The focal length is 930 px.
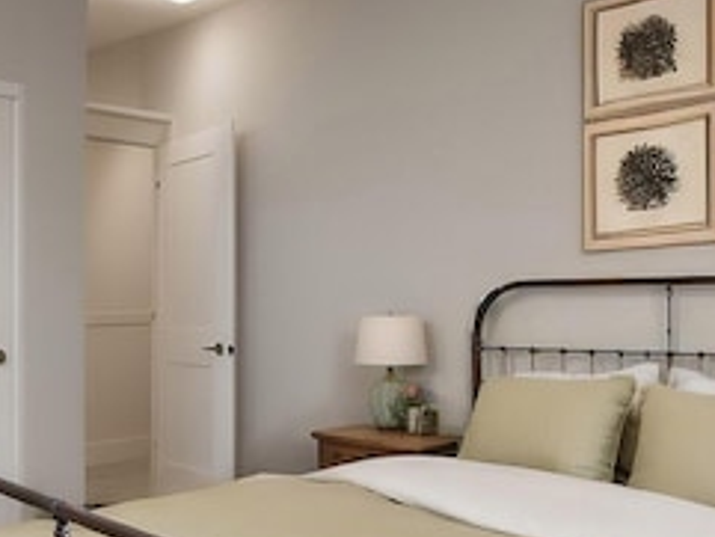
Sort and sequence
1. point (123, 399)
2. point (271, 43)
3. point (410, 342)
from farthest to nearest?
point (123, 399) > point (271, 43) > point (410, 342)

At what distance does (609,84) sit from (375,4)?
129 centimetres

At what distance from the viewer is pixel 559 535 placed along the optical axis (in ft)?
7.20

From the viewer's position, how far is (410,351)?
387cm

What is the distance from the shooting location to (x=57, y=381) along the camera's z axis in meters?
4.03

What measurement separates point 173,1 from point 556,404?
10.3 ft

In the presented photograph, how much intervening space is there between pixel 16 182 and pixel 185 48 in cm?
171

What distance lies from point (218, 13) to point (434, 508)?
3.49 metres

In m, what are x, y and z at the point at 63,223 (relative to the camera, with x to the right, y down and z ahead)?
(-1.34, -0.20, 4.09)

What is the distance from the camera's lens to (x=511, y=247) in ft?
12.3

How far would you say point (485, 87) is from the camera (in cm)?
387

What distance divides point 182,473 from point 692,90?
3.19 meters

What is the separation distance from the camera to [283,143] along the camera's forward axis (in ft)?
15.6

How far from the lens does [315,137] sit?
4572 mm

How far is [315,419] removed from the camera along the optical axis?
4493mm

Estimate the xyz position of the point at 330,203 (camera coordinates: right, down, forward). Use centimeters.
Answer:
(-15, -31, 449)

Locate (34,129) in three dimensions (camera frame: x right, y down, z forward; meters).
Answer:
(-1.45, -0.62, 4.02)

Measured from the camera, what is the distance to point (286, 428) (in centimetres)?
462

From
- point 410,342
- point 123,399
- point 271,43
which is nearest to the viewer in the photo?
point 410,342

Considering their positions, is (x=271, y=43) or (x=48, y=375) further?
(x=271, y=43)

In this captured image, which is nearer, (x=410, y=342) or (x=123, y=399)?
(x=410, y=342)

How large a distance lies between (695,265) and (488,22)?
1.30 metres
